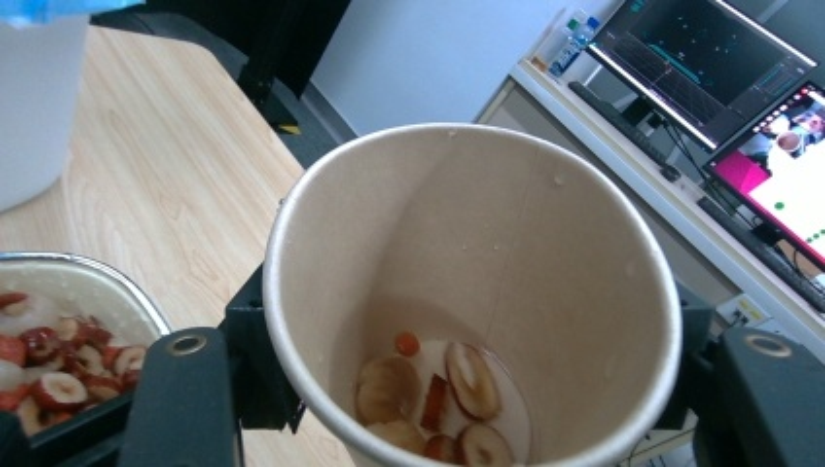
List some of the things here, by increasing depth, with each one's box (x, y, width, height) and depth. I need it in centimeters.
- dried red date slice: [29, 372, 59, 41], 14.9 cm
- dried red date slice: [19, 327, 41, 39], 16.2 cm
- dried red date slice: [82, 374, 41, 29], 16.2 cm
- bowl of dried fruit: [0, 253, 169, 183], 17.4 cm
- dried red date slice: [113, 346, 33, 30], 18.1 cm
- white plastic bucket: [0, 16, 88, 196], 25.8 cm
- black keyboard: [697, 197, 128, 116], 119.9 cm
- black computer monitor: [706, 82, 119, 188], 132.7 cm
- clear plastic bottle: [531, 10, 57, 62], 133.3 cm
- clear plastic bottle: [549, 18, 50, 58], 137.4 cm
- black computer monitor: [586, 0, 229, 152], 142.4 cm
- black keyboard: [568, 82, 101, 83], 149.6 cm

